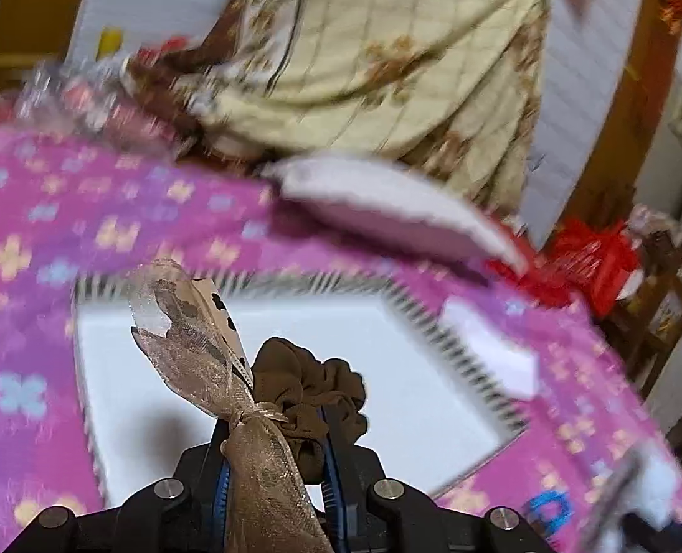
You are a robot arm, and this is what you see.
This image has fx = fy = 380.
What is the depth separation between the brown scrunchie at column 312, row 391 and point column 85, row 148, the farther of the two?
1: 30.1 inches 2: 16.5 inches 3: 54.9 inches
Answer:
2
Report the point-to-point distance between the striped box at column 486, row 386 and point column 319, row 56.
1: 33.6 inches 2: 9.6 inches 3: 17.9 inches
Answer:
1
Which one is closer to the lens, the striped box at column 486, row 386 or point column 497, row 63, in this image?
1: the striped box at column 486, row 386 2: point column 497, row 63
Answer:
1
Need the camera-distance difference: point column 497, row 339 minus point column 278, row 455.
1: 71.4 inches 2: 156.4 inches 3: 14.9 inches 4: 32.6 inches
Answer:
3
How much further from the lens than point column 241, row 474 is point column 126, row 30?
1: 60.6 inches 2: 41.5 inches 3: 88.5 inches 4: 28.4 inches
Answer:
4
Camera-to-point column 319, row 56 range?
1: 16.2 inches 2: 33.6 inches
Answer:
2
